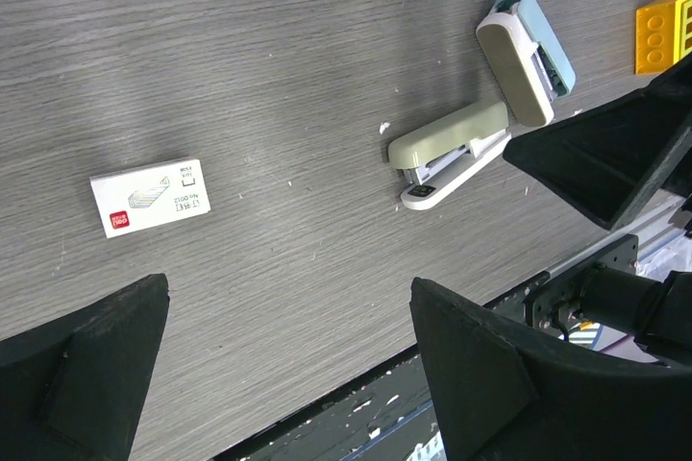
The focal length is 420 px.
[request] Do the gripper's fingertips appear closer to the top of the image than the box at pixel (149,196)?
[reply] No.
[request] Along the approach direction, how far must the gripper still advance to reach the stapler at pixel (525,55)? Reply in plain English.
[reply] For the fingertips to be even with the stapler at pixel (525,55), the arm must advance 0.215 meters.
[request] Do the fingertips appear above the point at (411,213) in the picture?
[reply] No.
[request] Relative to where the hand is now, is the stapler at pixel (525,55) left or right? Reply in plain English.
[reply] The stapler at pixel (525,55) lies to the gripper's right.
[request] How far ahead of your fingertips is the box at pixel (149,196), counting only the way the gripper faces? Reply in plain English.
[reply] In the pointing direction, the distance still to close between the jaws and the box at pixel (149,196) is 0.071 meters.
